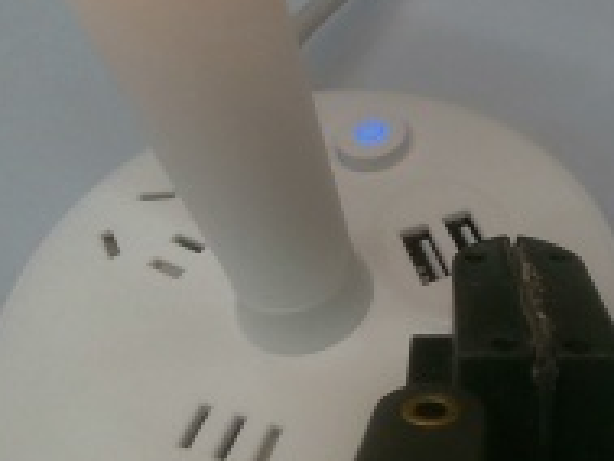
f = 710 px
The range from the camera to the surface at column 167, row 446 is 0.115m.
In this photo, of the surface at column 485, row 60 and the surface at column 53, row 280, the more distant one is the surface at column 485, row 60.
The direct distance between the surface at column 1, row 339 and the surface at column 485, row 60 works out to 0.144m.
The estimated depth of the surface at column 232, row 232 from the camera is 0.102m.
A straight line from the surface at column 167, row 446 to the surface at column 53, row 280 would be 0.045m long.
From the look of it, the surface at column 1, row 339 is 0.137m from the camera.
Comparing the surface at column 177, row 219 with the surface at column 583, row 251, the nearer to the camera is the surface at column 583, row 251.
The surface at column 232, row 232 and the surface at column 177, row 219 sit about 0.046m from each other.
